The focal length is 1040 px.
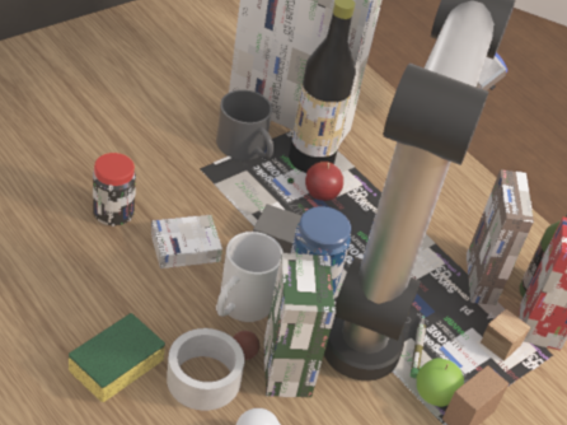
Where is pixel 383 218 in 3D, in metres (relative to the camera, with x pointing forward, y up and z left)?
(1.231, -0.007, -0.119)

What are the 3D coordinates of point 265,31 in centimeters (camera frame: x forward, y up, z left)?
(164.1, 28.1, 2.8)

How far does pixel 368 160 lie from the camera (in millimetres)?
1716

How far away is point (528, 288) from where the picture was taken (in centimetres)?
153.1

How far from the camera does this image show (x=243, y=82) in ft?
5.662

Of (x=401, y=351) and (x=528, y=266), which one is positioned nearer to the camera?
(x=401, y=351)

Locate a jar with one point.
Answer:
[113, 188]

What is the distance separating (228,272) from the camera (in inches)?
55.18

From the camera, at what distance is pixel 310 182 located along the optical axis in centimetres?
160.3

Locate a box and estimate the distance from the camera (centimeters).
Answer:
(296, 20), 160.1 centimeters

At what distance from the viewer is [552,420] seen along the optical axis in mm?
1396

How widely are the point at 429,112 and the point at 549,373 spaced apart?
0.534m

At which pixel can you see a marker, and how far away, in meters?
(417,349), 1.436 meters

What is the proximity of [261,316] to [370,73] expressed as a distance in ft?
2.024

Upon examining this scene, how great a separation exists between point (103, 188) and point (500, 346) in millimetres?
602

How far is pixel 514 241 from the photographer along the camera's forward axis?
1429 mm

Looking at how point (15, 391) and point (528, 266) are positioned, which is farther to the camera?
point (528, 266)

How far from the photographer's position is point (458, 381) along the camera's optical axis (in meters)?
1.355

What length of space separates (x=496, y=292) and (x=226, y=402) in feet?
1.443
